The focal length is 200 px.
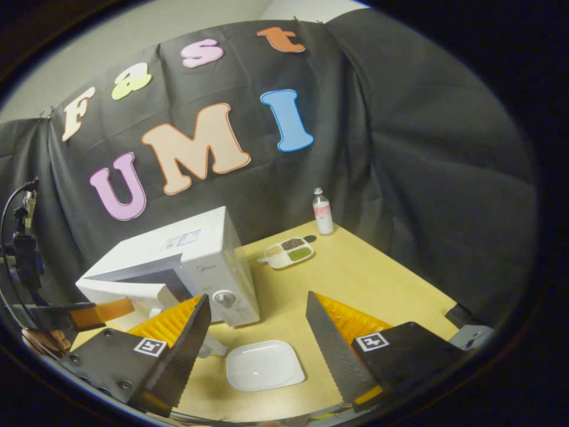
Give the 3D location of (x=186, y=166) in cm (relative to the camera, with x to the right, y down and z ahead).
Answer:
(-35.1, -20.1, 60.5)

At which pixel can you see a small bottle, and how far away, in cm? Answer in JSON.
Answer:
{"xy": [322, 212], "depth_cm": 65.0}

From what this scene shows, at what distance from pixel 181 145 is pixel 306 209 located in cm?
57.7

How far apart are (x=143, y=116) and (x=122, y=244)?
560 mm

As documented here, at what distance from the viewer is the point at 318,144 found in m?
0.719

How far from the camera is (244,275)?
1.294 feet

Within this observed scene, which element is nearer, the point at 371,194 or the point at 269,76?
the point at 269,76

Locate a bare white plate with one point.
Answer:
(264,373)

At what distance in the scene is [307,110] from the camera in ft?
2.161

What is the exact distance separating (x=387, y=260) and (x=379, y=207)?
1.569 ft

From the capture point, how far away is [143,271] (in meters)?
0.278

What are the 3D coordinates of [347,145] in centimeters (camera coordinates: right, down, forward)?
(29.3, -34.1, 76.4)

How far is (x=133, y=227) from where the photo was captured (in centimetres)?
61.0

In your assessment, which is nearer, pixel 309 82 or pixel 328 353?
pixel 328 353

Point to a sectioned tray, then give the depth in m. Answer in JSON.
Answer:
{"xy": [288, 254], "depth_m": 0.621}

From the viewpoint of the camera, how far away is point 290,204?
77.3 centimetres

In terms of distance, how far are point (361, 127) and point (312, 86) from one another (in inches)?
11.71

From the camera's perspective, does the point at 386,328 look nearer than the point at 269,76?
Yes

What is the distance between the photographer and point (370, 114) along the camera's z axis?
2.253 ft

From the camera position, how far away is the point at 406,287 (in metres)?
0.348
